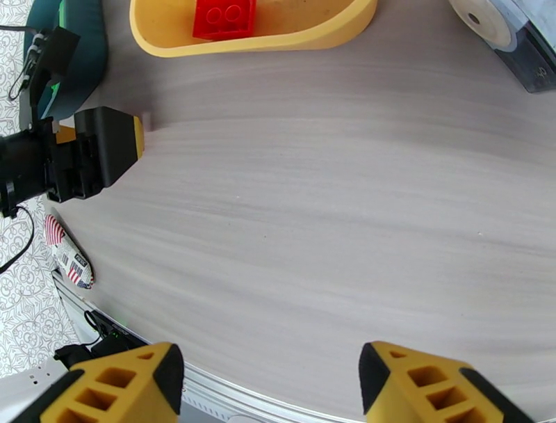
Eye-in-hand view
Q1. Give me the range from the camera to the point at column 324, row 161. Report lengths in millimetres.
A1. about 189 mm

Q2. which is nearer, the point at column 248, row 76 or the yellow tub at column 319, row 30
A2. the yellow tub at column 319, row 30

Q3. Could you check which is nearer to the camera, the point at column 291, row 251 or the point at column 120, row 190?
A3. the point at column 291, row 251

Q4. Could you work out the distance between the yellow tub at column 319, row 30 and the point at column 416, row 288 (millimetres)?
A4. about 175 mm

